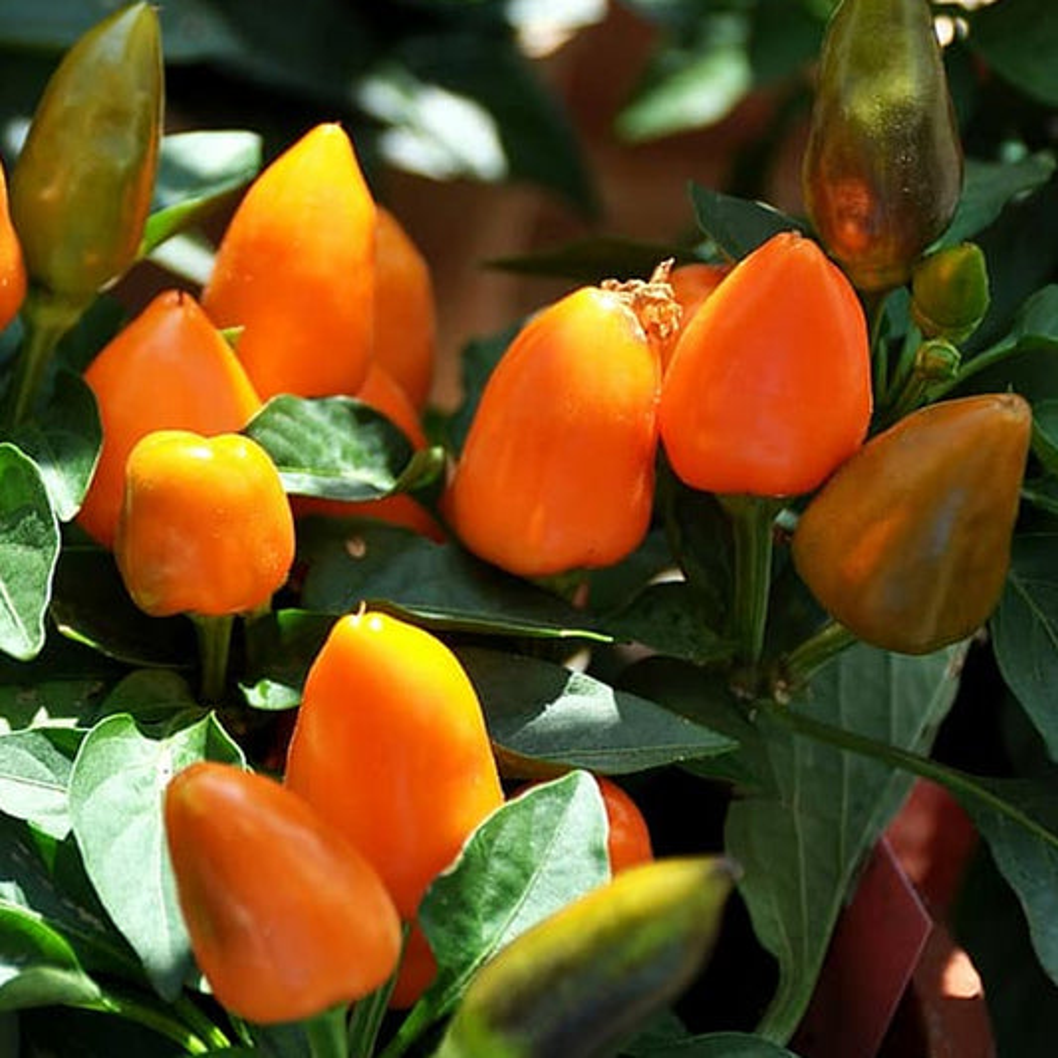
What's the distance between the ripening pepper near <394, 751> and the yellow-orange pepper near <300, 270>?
Around 8.0cm.
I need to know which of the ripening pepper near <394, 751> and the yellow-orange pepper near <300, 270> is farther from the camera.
The farther one is the yellow-orange pepper.
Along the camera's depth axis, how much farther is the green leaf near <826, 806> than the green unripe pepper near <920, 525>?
Approximately 6.4cm.
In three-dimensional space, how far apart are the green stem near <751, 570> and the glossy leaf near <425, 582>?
My estimate is 3.8cm.
